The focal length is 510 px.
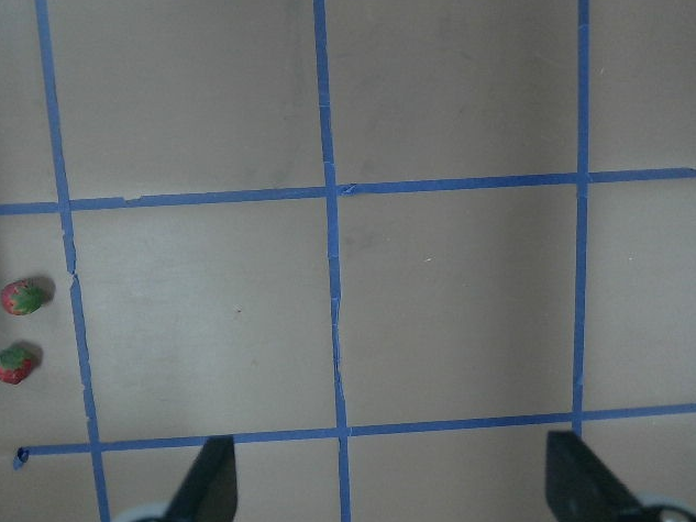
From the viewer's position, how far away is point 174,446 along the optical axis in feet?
1.66

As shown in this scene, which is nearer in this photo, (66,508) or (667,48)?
(667,48)

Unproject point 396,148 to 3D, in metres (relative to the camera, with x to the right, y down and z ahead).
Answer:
(0.044, -0.103, 0.468)

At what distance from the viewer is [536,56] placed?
0.46 m

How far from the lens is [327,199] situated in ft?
1.55

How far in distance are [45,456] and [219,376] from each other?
0.19m

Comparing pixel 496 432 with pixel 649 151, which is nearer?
pixel 649 151

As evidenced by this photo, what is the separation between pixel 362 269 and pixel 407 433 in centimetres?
17.3

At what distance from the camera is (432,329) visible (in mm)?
495

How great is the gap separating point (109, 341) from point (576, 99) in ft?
1.61

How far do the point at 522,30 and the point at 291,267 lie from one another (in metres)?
0.30

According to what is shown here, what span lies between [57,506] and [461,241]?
1.582ft

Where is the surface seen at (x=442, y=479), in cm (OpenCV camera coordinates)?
(9.7, 22.4, 52.1)

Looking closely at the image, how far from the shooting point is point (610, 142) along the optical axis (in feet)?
1.55

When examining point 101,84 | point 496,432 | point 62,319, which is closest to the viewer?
point 101,84

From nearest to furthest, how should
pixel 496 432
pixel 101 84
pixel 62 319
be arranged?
pixel 101 84
pixel 62 319
pixel 496 432

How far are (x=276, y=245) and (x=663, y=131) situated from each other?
37.6cm

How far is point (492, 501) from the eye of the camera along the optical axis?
52.6cm

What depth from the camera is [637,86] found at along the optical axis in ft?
1.53

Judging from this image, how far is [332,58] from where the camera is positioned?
1.490 feet

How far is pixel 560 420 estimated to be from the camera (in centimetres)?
51.4

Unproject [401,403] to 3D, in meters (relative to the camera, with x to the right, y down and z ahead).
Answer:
(0.054, 0.142, 0.507)

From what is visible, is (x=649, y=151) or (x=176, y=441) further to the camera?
(x=176, y=441)
